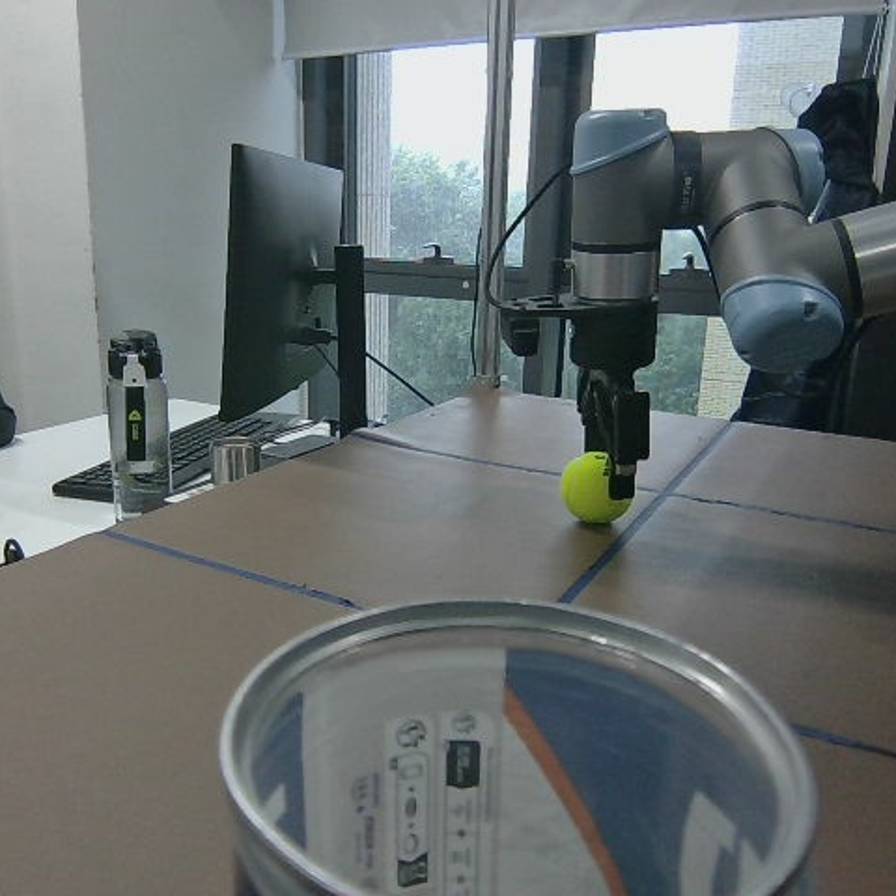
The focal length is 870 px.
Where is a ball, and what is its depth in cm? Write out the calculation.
Position in the image: (585, 476)
Edges: (575, 458), (607, 521)
Apparent size = sqrt((607 - 575)**2 + (521 - 458)**2) = 71 px
Actual size ~ 6.5 cm
Depth = focal length * actual size / apparent size = 870 * 6.5 / 71 = 79.6 cm
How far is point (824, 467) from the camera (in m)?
1.024
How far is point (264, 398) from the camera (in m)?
1.117
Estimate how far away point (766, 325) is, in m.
0.583
